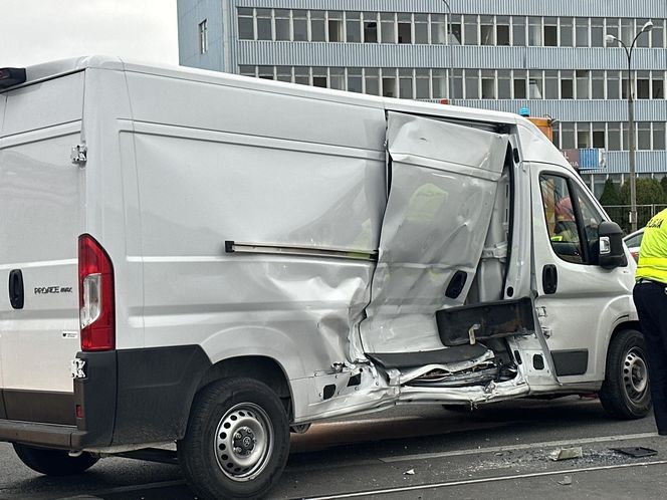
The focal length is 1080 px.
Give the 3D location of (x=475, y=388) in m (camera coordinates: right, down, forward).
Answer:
(1.07, 1.04, 8.16)

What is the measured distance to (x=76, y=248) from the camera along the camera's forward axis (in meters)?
6.13

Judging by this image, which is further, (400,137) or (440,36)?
(440,36)

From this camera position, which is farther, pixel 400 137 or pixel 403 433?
pixel 403 433

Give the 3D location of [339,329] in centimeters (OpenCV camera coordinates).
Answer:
(4, 54, 727)

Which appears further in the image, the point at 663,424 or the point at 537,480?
the point at 663,424

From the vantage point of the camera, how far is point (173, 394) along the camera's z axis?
6.22 metres

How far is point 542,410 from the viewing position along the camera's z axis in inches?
400

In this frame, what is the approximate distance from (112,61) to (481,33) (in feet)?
190

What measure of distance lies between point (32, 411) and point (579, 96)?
200 ft

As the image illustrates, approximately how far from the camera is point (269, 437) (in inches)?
262

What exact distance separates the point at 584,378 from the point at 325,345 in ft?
8.79

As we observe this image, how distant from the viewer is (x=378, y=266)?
757 cm

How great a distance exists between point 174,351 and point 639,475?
3079mm

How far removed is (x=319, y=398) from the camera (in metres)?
7.07

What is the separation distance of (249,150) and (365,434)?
3.28m

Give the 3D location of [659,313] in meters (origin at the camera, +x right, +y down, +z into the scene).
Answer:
(2.42, 0.47, 8.05)

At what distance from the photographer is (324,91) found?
722 centimetres

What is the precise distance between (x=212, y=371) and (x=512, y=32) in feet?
193

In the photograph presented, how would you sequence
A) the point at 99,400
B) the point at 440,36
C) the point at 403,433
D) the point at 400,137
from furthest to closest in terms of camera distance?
the point at 440,36, the point at 403,433, the point at 400,137, the point at 99,400

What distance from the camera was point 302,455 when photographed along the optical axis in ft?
27.0

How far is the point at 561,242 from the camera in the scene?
878cm

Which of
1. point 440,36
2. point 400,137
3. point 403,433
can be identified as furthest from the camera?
point 440,36
